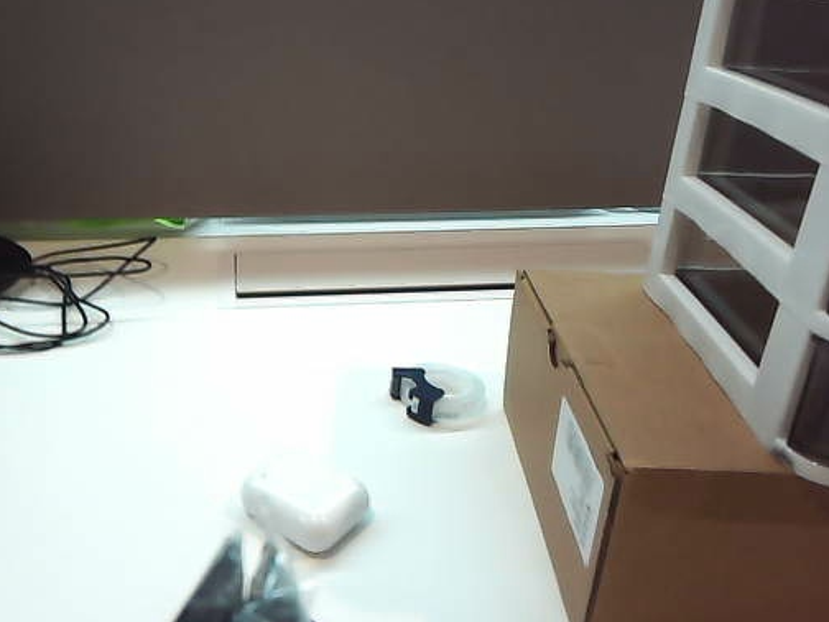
forward distance from fingertips along the gripper's axis to the dark clip at column 439, row 394 ... 27.5 cm
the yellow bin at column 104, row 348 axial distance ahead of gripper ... not visible
